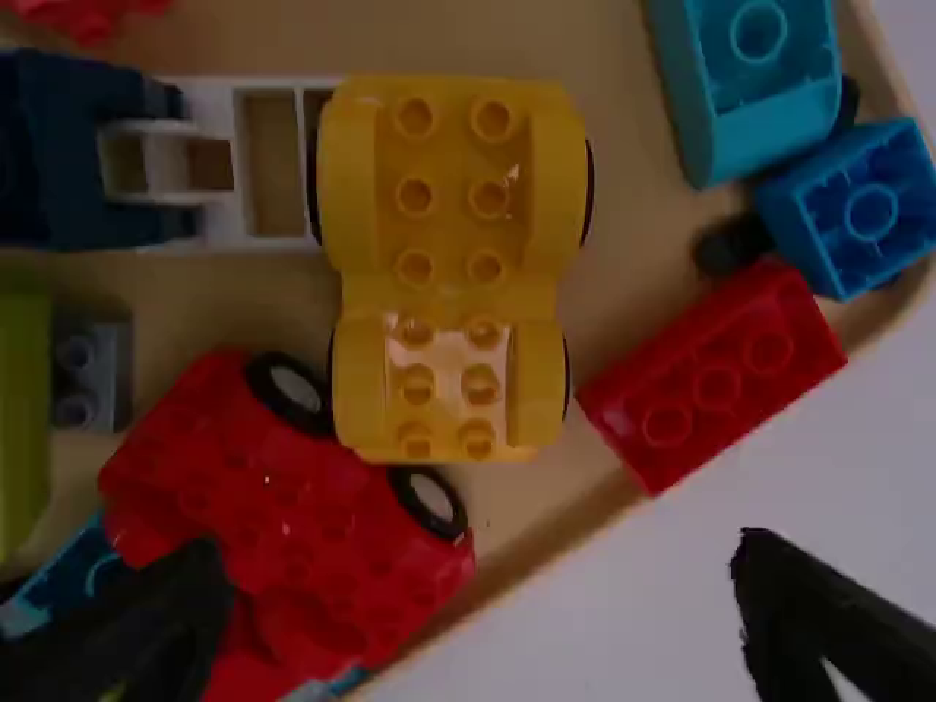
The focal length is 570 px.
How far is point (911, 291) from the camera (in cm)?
16.2
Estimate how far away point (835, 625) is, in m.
0.068
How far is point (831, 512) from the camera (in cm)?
19.3
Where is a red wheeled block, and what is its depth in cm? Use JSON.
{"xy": [293, 512], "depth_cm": 14.7}
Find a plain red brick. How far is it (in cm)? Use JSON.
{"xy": [718, 378], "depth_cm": 15.4}
